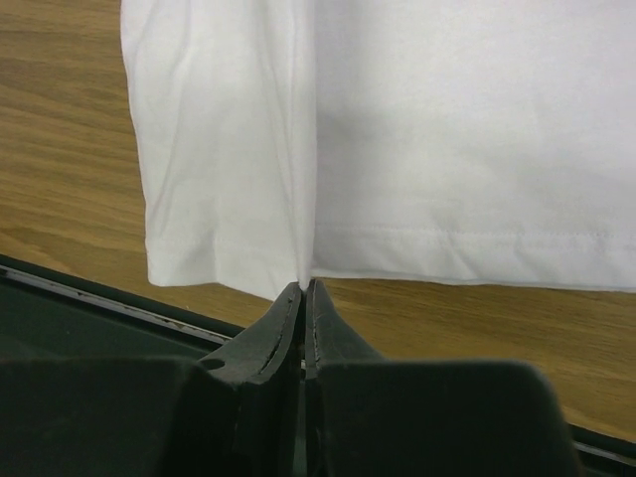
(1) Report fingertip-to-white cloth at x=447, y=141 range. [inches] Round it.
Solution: 3
